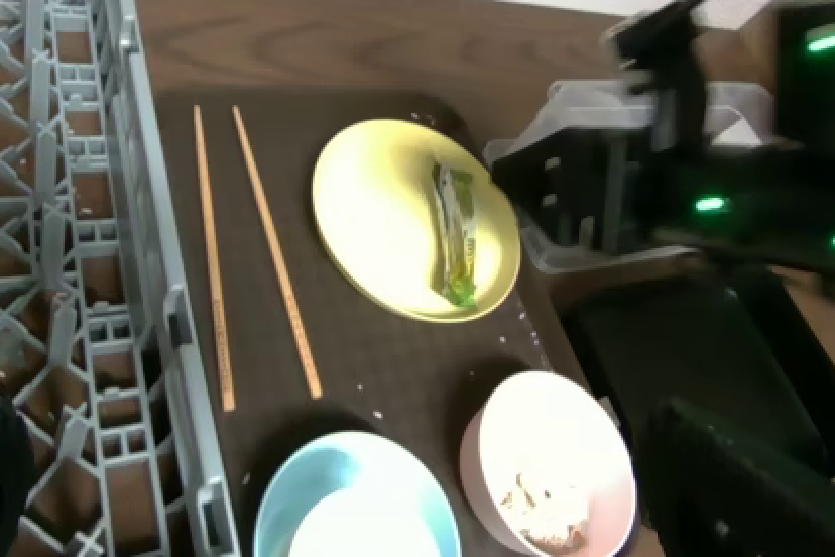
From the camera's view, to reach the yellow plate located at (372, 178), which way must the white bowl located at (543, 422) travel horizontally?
Left
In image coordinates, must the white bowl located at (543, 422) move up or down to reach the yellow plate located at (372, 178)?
Up
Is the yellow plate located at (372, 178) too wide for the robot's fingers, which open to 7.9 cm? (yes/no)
Yes
